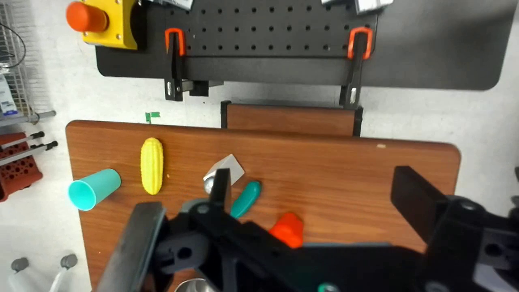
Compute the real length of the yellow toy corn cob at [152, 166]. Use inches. roughly 3.6 inches
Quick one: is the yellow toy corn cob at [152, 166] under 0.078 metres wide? yes
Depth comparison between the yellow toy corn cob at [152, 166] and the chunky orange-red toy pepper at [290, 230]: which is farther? the yellow toy corn cob
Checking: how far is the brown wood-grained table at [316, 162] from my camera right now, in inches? roughly 16.6 inches
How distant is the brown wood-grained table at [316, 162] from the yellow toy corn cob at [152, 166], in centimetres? roughly 25.2 centimetres
